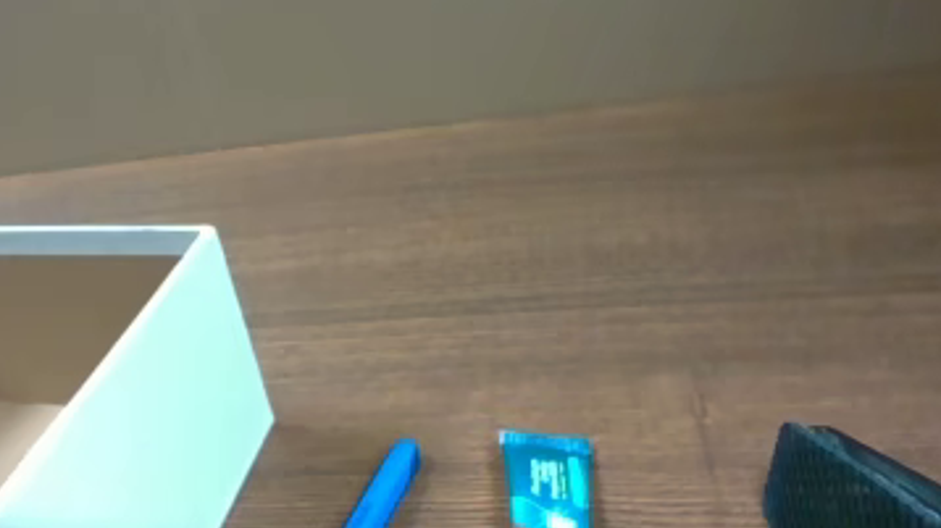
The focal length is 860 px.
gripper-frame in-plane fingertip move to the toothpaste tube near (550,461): 6.2 centimeters to the right; 16.8 centimeters down.
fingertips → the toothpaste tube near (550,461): 24.6 centimeters.
